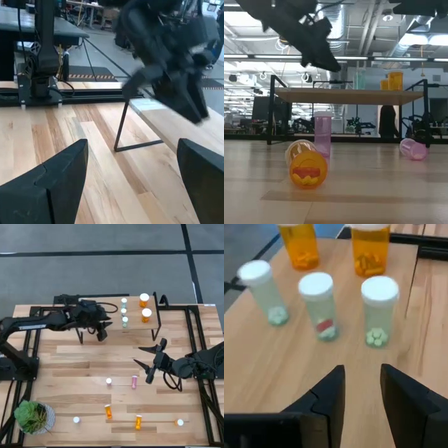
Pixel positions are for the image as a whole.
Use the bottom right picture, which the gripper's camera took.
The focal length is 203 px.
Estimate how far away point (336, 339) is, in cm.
19.5
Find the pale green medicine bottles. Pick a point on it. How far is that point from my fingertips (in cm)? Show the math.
Where the fingertips would meet: at (362, 374), depth ≈ 11.0 cm
Pale green medicine bottles: at (323, 306), depth ≈ 16.0 cm
Forward = object depth − fingertip depth = 16.0 − 11.0 = 5.0 cm
Right of the fingertips ≈ -2.6 cm
Down from the fingertips ≈ -4.4 cm
Total distance = √(forward² + right² + down²) = √(5.0² + (-2.6)² + (-4.4)²) = 7.1 cm
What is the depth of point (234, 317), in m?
0.224
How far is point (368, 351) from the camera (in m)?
0.185
